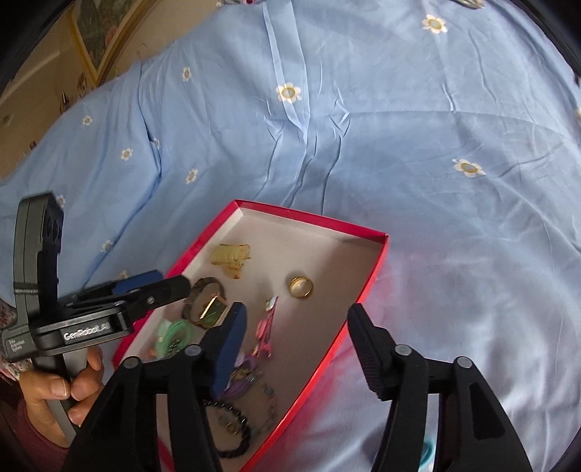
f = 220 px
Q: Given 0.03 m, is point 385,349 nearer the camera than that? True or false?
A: False.
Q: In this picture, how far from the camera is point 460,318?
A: 0.133 m.
